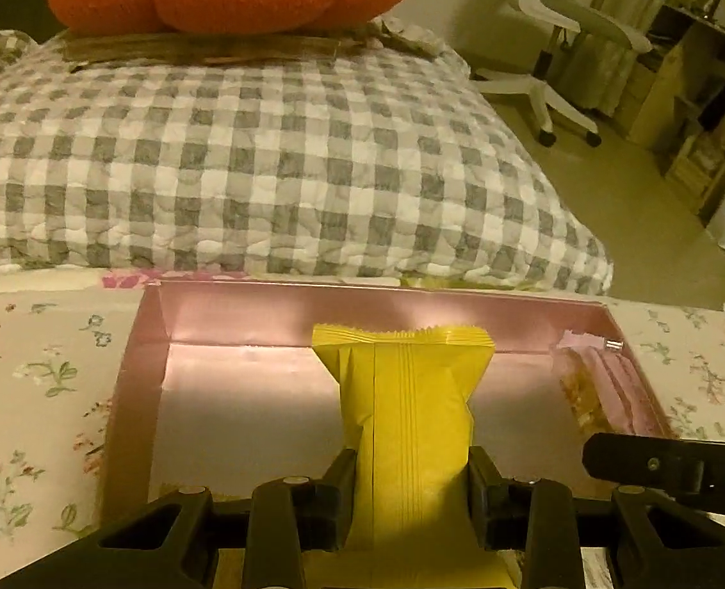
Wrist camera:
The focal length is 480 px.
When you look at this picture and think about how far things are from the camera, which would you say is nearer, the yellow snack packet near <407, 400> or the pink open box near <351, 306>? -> the yellow snack packet
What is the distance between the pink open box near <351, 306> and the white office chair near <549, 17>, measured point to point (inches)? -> 56.3 inches
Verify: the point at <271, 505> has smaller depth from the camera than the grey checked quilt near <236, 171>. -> yes
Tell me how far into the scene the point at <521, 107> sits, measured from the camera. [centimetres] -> 165.6 centimetres
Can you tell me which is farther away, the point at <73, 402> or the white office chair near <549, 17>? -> the white office chair near <549, 17>
